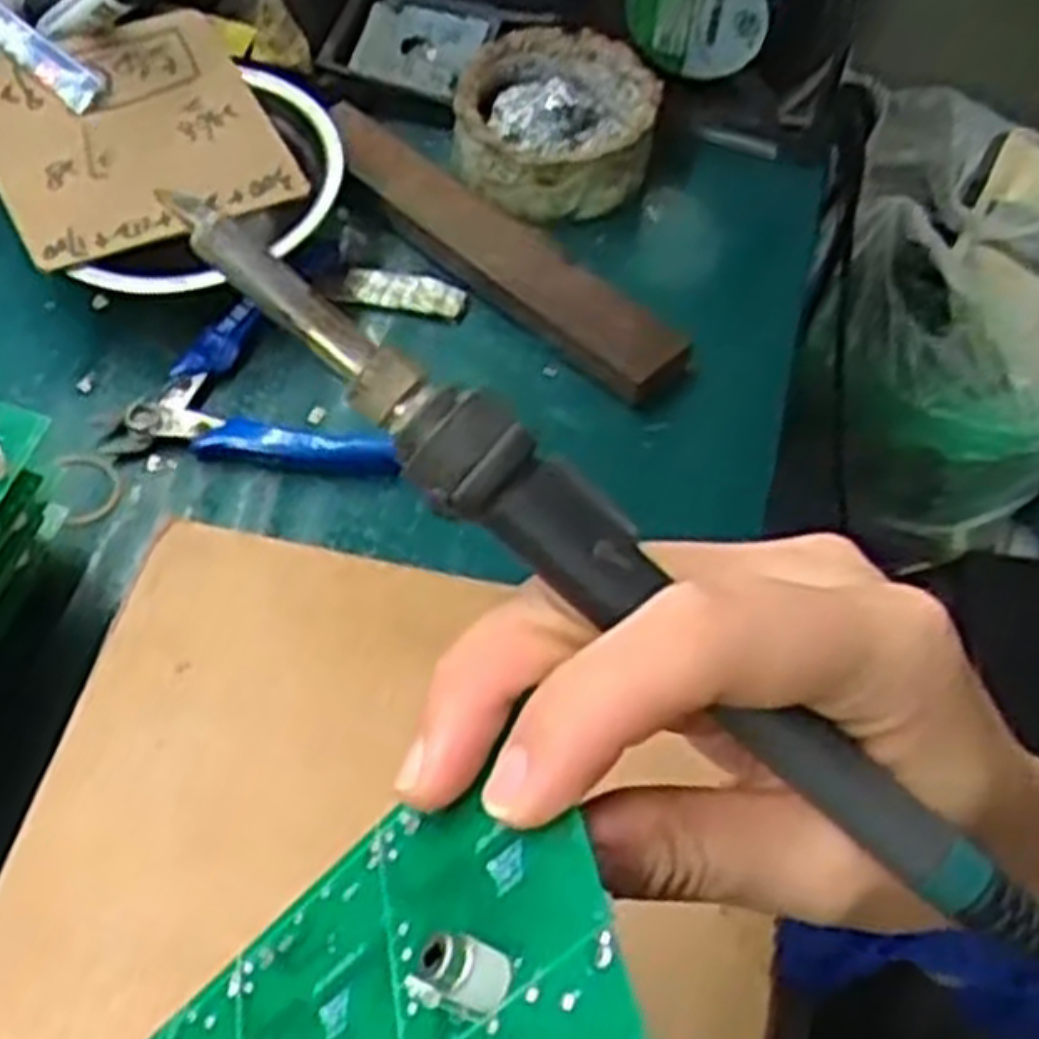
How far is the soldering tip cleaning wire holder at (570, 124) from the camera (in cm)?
54.6
